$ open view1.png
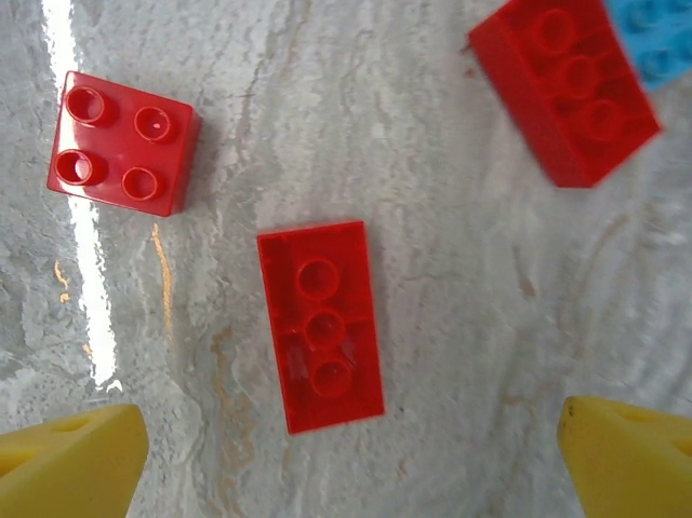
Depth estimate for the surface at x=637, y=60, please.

5.3 in

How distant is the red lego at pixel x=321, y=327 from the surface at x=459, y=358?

2.5 in

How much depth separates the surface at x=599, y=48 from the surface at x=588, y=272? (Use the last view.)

1.5 in

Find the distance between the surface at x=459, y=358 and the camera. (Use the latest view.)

6.5 in

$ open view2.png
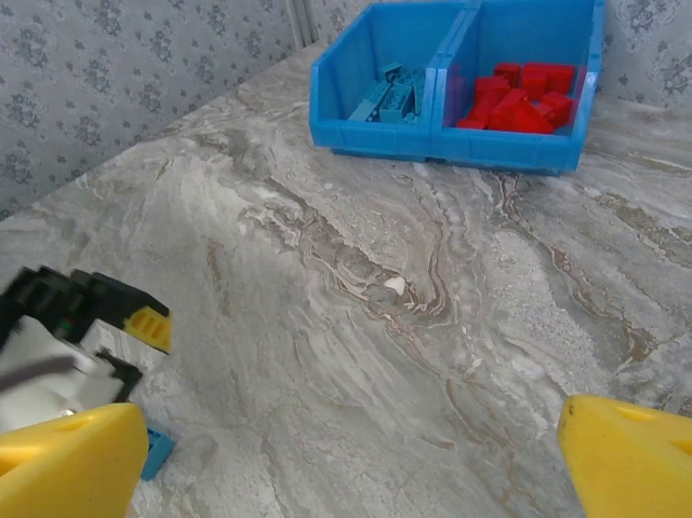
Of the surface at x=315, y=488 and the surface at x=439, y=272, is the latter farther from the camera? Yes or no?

Yes

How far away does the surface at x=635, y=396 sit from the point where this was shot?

11.7 in

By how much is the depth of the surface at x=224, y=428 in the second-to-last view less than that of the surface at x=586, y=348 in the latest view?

7.0 in

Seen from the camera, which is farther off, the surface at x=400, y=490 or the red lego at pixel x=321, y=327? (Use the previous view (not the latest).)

The surface at x=400, y=490

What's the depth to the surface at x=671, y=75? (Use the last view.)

19.9 in

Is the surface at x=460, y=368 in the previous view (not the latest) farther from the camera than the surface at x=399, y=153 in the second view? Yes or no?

No

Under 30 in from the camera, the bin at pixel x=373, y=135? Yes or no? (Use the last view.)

Yes

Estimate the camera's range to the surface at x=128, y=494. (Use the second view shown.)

3.5 in

